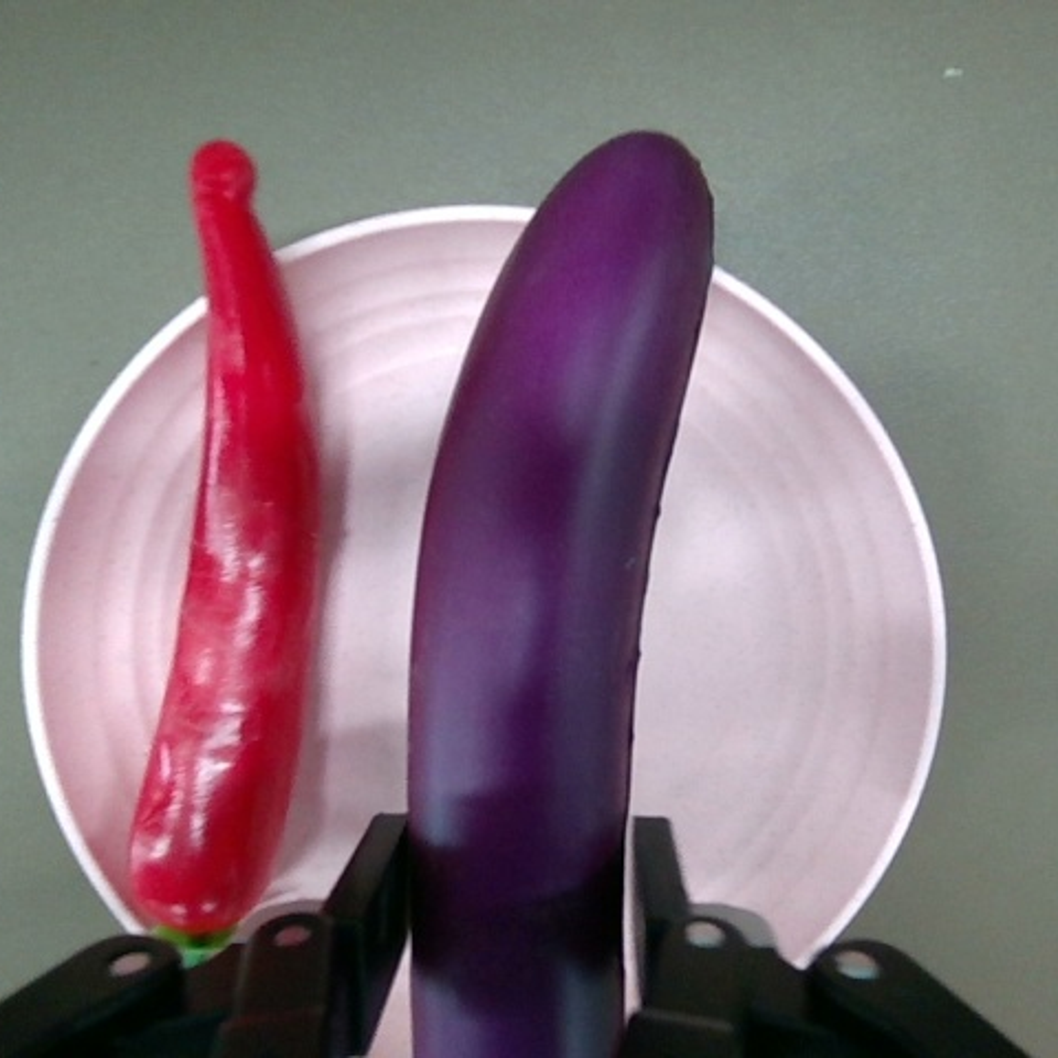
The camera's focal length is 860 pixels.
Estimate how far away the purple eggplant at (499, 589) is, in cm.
13.0
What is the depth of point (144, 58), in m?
0.188
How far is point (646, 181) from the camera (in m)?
0.123
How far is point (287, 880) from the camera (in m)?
0.212
